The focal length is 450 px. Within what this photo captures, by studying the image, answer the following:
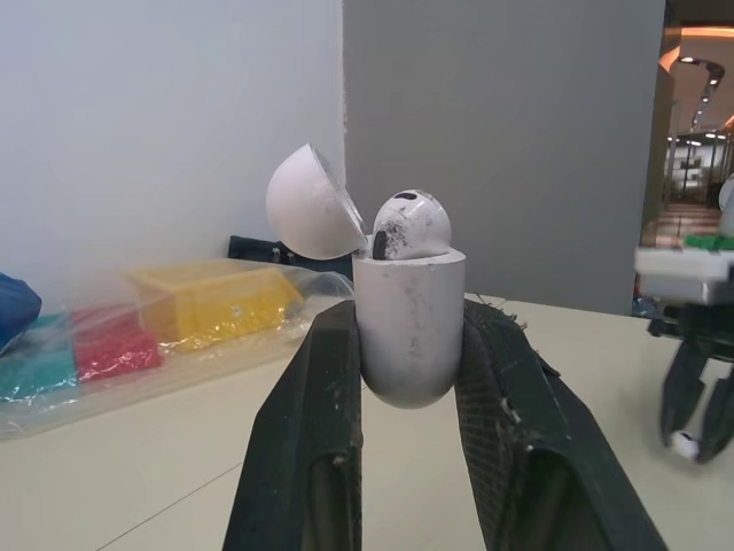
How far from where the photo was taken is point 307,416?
63mm

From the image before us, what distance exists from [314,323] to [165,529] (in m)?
0.217

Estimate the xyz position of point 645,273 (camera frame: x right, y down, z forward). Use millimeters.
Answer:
(154, -2, 244)

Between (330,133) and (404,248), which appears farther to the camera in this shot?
(330,133)

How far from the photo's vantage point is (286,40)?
31.17 inches

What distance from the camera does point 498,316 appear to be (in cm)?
8.3

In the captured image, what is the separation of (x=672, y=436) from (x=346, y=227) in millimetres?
264

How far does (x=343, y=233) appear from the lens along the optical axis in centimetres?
8.3

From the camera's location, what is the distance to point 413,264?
7.5 centimetres

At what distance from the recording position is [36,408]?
1.150 feet

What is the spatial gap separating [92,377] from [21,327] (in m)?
0.088

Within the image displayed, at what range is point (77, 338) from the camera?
43.2cm

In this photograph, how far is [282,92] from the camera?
802 millimetres

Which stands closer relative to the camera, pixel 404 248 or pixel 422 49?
pixel 404 248

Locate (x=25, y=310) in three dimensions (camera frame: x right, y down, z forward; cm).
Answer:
(-32.5, 3.2, 42.2)

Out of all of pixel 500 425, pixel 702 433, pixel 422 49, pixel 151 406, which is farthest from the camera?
pixel 422 49

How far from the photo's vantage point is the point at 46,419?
33.8 cm

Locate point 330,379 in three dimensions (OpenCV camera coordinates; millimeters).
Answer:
(-6, 16, 68)

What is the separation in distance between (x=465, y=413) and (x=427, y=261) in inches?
1.12

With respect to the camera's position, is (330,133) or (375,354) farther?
(330,133)

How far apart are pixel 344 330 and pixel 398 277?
1.4 cm

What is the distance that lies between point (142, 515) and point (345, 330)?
0.235 meters

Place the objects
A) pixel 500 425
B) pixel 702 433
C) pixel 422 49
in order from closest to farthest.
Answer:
pixel 500 425 → pixel 702 433 → pixel 422 49
